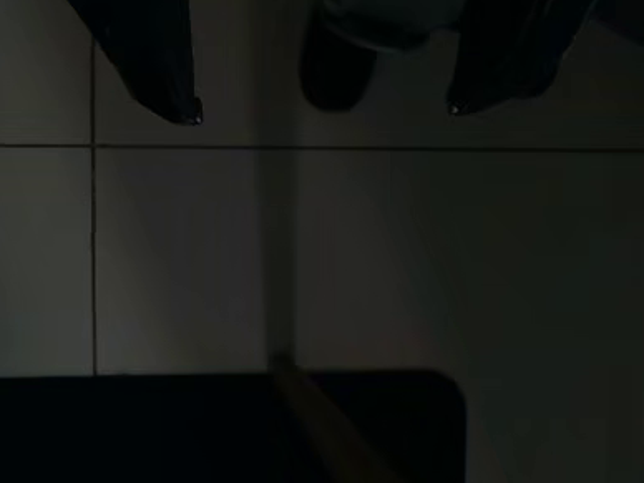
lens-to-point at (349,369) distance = 27.2 inches
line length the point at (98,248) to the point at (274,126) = 8.3 inches
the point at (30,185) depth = 24.6 inches
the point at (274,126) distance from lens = 25.6 inches
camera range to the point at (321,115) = 25.8 inches
